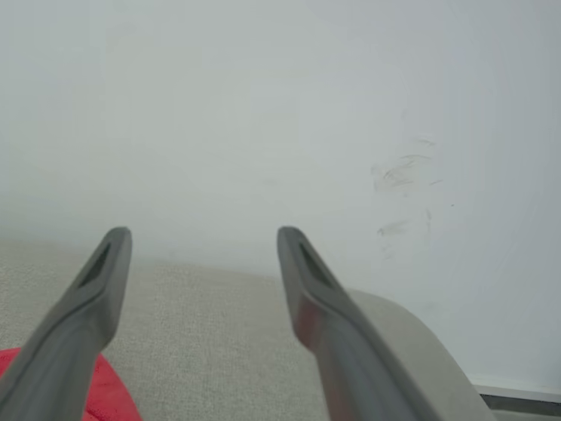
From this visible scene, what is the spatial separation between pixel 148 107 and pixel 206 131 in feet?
0.316

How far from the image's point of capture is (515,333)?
789 mm

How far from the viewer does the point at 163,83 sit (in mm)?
522

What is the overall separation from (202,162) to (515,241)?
0.545m

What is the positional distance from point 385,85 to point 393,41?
0.059 m

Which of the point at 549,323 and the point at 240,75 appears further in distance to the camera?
the point at 549,323

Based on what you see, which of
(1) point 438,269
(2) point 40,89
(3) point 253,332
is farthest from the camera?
(1) point 438,269

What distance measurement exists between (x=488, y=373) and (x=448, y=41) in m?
0.649

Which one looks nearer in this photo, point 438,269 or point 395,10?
point 395,10

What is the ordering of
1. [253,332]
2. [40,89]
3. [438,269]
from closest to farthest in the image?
[253,332] → [40,89] → [438,269]

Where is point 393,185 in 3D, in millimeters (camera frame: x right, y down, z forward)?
(175, -40, 633)

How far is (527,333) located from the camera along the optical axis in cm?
79.2

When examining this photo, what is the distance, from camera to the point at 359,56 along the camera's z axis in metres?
0.552

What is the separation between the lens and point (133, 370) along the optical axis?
277 mm

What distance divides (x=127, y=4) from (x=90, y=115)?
0.166 meters

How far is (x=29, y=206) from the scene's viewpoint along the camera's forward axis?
56.3 cm

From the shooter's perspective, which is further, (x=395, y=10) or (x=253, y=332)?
(x=395, y=10)

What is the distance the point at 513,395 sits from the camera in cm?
83.2

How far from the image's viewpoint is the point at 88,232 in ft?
1.950

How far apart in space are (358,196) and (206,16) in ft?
1.172

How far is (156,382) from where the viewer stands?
0.274 meters

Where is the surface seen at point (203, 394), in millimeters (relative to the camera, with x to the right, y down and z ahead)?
(-60, 145, 279)

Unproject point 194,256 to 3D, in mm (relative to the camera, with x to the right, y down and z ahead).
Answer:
(-151, 81, 638)
